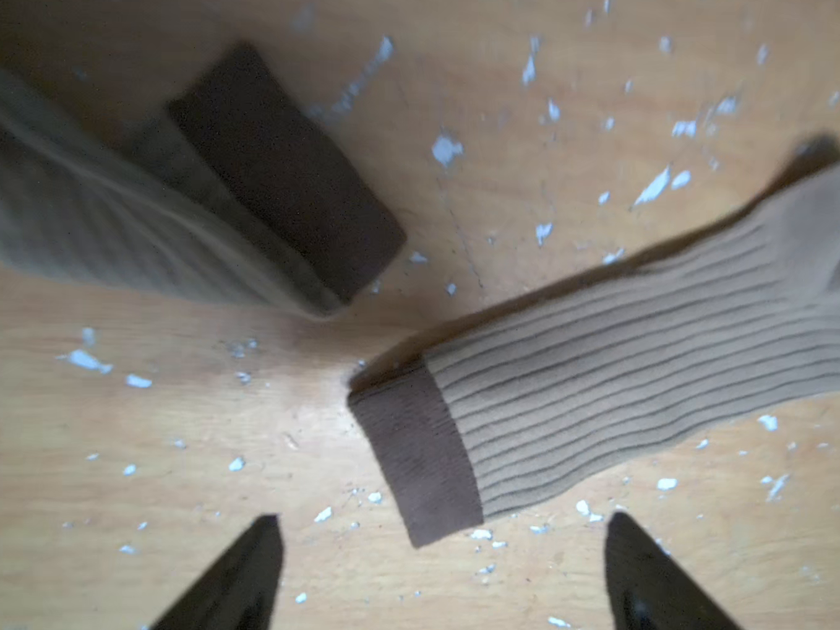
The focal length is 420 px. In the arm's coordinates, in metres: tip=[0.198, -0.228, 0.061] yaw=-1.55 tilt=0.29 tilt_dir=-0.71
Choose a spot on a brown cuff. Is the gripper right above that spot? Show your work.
Brown cuff: pixel (400, 411)
Spot straight below the gripper: (398, 412)
Gap right in the picture ≈ 0.001 m
Gap up in the picture ≈ 0.000 m
Picture right, in the arm's axes = (cos(yaw), sin(yaw)) = (cos(-1.55), sin(-1.55)) = (0.021, -1.000)
Picture up, in the arm's axes = (-sin(yaw), cos(yaw)) = (1.000, 0.021)
Move = gap right × picture right + gap up × picture up = 0.001 × (0.021, -1.000) + 0.000 × (1.000, 0.021) = (0.000, -0.001) m
Target = tip + move = (0.198, -0.228) + (0.000, -0.001) = (0.198, -0.229) m
Distance to move = √(0.000² + (-0.001)²) = 0.001 m
Lined up (within 0.02 m)? 0.001 < 0.02, so yes
